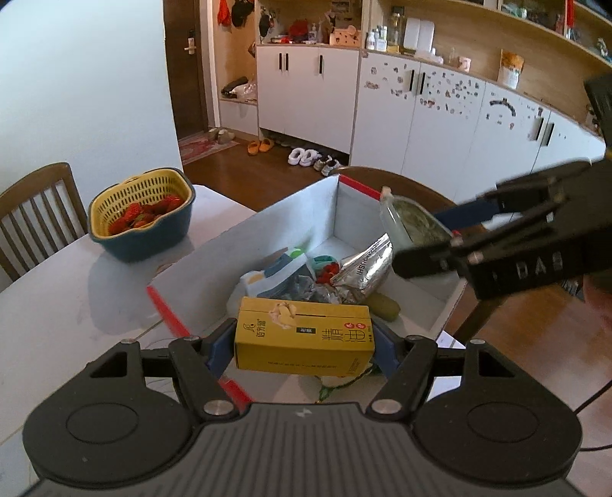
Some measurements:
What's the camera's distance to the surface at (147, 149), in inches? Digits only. 41.7
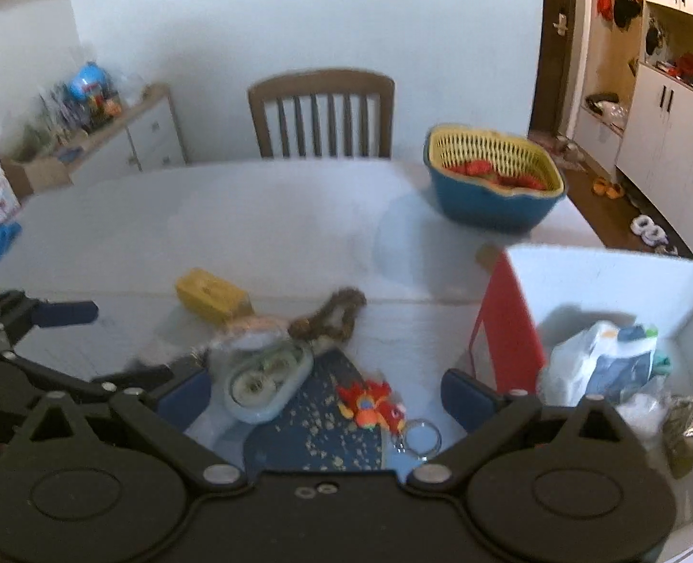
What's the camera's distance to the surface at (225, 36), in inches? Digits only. 35.5
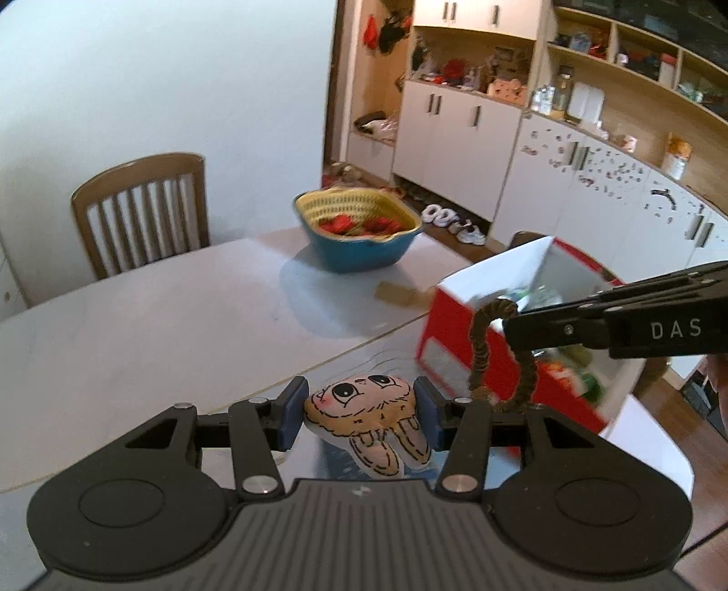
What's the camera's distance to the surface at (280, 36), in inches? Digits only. 34.4
